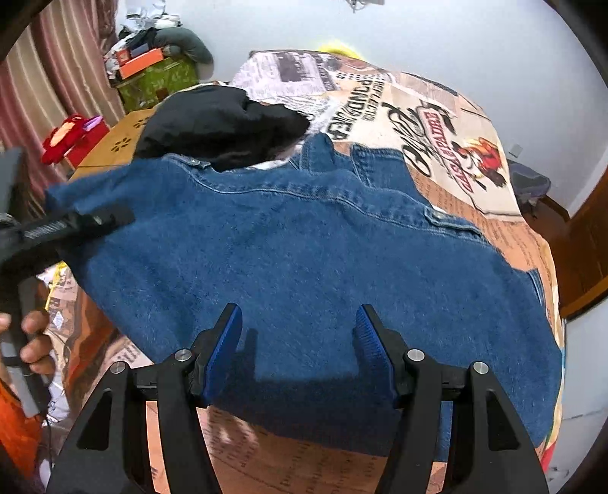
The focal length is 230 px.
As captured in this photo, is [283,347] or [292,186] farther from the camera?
[292,186]

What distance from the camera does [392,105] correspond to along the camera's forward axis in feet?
1.389

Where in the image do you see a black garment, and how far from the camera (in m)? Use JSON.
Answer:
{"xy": [217, 125], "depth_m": 0.260}

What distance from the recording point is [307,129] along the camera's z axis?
33.3cm

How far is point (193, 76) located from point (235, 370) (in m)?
1.813

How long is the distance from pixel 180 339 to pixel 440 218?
257 millimetres

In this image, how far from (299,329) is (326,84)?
1.876 feet

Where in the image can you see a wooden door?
(586,243)

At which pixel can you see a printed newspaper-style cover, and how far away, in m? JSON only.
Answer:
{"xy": [429, 125], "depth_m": 0.398}

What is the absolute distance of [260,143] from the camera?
11.68 inches

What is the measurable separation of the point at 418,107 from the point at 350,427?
23.59 inches

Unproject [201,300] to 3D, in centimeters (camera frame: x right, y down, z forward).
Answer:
(-7.0, 3.6, 16.0)

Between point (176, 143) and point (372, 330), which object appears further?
point (176, 143)

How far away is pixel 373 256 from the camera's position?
183 millimetres

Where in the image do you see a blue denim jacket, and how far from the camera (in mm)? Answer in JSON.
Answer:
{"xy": [304, 251], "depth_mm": 186}

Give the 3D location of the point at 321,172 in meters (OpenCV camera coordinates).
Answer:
(0.027, -0.085, 0.240)

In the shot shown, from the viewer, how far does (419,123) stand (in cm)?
40.6

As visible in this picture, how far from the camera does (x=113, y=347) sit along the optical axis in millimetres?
160

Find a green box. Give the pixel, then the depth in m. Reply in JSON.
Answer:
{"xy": [155, 80], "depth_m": 0.913}

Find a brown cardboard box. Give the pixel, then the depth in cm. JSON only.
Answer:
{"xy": [113, 148], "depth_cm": 52.8}

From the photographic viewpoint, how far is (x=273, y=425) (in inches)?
4.52

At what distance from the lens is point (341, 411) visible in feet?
0.366

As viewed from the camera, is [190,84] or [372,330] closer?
[372,330]
